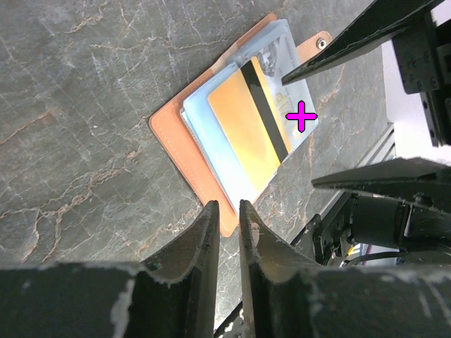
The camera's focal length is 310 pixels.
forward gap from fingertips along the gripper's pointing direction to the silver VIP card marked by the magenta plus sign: 5 inches
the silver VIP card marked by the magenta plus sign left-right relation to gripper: right
